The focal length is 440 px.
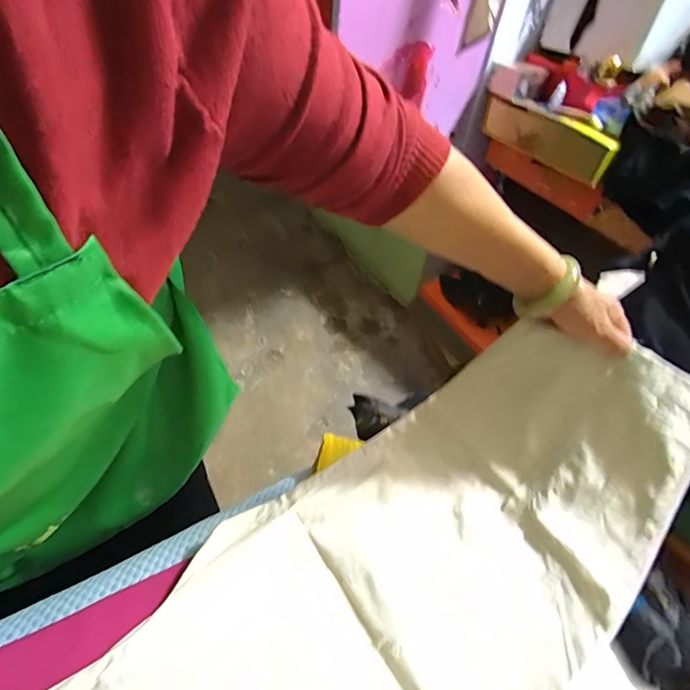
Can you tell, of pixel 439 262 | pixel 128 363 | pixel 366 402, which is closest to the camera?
pixel 128 363

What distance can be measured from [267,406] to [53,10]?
115.5 cm

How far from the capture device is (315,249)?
1741 millimetres

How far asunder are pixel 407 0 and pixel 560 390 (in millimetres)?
759

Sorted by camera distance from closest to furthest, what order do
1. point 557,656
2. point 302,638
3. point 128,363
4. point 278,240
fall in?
1. point 128,363
2. point 557,656
3. point 302,638
4. point 278,240

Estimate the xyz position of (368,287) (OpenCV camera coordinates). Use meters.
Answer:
(0.087, -0.217, 1.657)

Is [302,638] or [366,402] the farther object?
[366,402]

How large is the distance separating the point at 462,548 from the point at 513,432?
13.6 cm

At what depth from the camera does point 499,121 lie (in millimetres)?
1031

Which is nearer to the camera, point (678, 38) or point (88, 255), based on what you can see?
point (88, 255)

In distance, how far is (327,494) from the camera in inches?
20.35

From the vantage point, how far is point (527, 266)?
0.409 m

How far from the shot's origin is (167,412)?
0.507 meters

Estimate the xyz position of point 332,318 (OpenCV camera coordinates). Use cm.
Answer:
(-4.3, -9.3, 152.5)

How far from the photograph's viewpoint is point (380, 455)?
55.4 centimetres

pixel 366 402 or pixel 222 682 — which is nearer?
pixel 222 682

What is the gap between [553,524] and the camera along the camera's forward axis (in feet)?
1.488

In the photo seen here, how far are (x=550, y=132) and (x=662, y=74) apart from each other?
222 mm

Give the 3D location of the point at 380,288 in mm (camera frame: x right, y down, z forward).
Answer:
(134, -212, 1641)

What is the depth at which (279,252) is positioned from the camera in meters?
1.692

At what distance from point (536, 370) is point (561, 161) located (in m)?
0.676

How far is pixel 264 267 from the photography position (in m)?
1.646

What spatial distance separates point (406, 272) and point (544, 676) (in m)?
1.218
